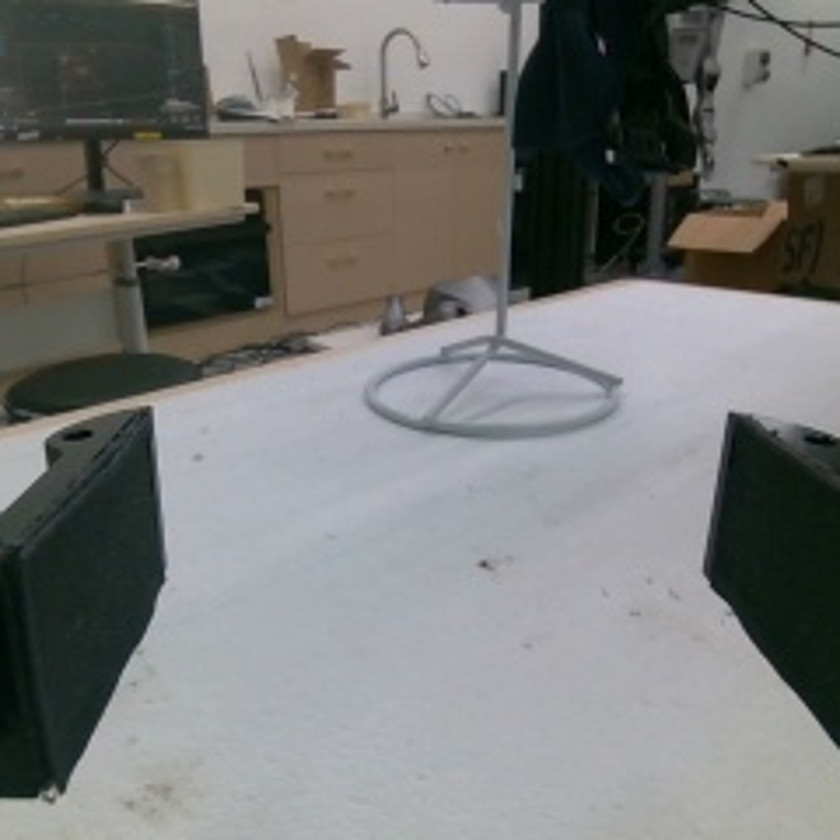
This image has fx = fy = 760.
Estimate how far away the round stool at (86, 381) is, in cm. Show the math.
True size ≈ 30.0 cm
Endpoints: (3, 400), (184, 360)
Apparent size = √((184 - 3)² + (400 - 360)²) = 185 px
Depth = focal length · true size / apparent size = 760 · 30.0 / 185 = 123.2 cm
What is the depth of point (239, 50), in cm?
291.9
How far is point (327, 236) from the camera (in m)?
3.112
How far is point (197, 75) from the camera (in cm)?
191.2
